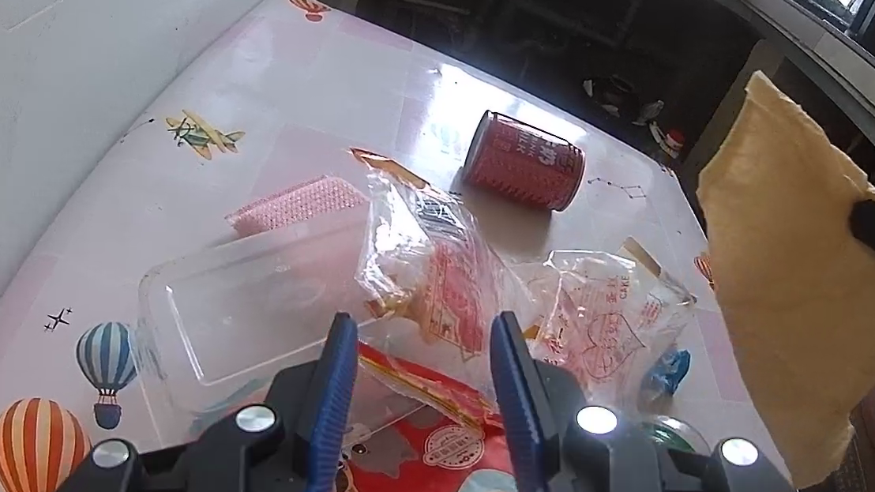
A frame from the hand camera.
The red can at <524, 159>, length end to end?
0.096 meters
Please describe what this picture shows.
A gripper with two dark fingers is positioned over a patterned surface scattered with a can, a clear plastic container, and various wrappers and packaging.
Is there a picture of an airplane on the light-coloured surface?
Yes, an airplane is printed on the surface.
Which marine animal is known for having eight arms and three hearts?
The octopus
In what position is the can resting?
Lying on its side
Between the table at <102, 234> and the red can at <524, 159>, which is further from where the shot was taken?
the red can
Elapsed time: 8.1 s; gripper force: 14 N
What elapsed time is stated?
8.1 s
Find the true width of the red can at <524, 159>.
0.064 meters
